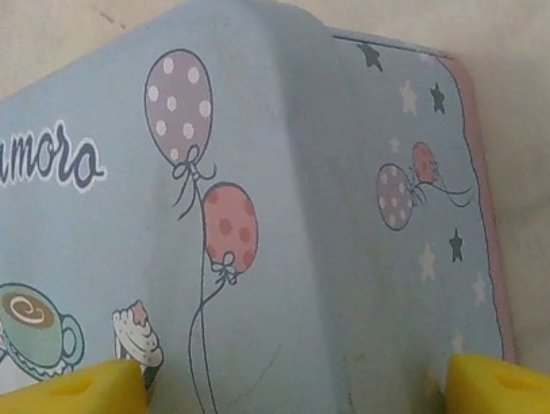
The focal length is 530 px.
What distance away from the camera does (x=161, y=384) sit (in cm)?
9.2

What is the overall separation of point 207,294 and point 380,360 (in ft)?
0.09

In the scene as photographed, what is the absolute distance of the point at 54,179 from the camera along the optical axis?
10.2cm

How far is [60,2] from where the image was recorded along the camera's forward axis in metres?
0.23

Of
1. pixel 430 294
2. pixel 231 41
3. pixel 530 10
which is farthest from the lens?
pixel 530 10

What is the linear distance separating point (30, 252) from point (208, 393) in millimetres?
55

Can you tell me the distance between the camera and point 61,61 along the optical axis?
234 mm

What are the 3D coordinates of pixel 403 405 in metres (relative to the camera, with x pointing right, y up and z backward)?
(0.019, -0.029, -0.079)

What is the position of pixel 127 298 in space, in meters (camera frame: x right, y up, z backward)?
(-0.026, -0.016, -0.094)

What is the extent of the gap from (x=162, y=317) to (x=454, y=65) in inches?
3.33

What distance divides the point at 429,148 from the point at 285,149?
0.145 feet

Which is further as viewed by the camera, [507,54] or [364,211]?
[507,54]

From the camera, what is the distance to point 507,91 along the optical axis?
0.395 ft

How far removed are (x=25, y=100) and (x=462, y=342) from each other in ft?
0.32

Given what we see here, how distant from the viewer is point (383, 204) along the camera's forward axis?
0.08 metres

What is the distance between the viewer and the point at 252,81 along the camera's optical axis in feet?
0.22

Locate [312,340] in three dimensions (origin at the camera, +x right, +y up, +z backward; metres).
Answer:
(0.005, -0.017, -0.069)

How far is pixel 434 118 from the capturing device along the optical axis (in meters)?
0.10

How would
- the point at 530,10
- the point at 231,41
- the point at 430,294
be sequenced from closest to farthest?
1. the point at 231,41
2. the point at 430,294
3. the point at 530,10

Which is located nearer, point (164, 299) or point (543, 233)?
point (164, 299)

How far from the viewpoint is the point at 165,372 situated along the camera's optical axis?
0.09 m
